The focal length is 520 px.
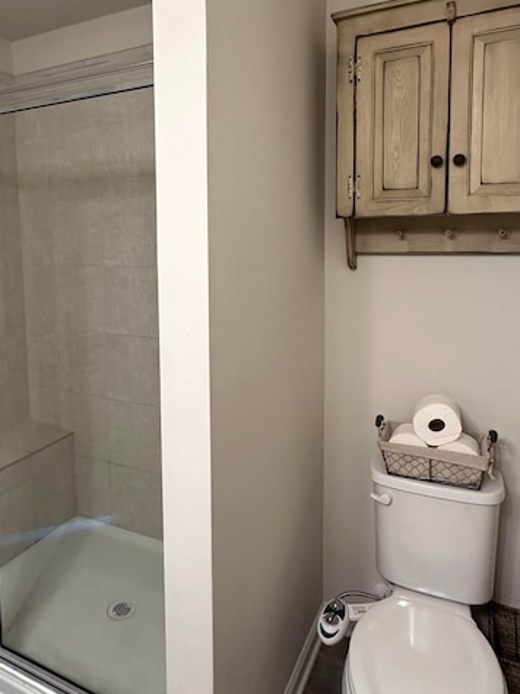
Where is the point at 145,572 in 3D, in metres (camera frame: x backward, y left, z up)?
(-2.28, 0.50, -0.93)

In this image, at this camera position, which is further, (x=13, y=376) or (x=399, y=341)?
(x=13, y=376)

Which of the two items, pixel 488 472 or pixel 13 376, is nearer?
pixel 488 472

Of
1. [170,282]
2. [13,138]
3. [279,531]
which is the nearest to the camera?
[170,282]

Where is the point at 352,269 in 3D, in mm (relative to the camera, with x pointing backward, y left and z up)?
(-1790, -313, 279)

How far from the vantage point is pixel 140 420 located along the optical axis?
2.30 m

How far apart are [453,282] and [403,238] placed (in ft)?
0.68

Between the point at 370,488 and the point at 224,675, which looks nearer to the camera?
the point at 224,675

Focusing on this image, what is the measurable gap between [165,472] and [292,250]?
2.35 ft

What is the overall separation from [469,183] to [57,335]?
1894mm

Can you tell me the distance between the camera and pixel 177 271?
0.99m

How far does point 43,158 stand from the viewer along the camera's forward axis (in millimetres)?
2260

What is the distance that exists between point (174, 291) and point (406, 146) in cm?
88

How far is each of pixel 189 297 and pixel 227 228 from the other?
17 cm

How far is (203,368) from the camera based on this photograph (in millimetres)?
1023

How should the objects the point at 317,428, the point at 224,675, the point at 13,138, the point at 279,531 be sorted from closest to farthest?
1. the point at 224,675
2. the point at 279,531
3. the point at 317,428
4. the point at 13,138

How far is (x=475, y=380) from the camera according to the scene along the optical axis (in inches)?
68.3

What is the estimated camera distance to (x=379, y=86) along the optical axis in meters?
1.45

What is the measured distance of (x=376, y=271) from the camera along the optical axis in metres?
1.77

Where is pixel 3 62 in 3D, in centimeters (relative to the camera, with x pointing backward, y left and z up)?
(-228, 126, 140)

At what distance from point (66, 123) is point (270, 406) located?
165 centimetres

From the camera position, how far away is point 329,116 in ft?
5.74

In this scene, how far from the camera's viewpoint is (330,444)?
1970 mm
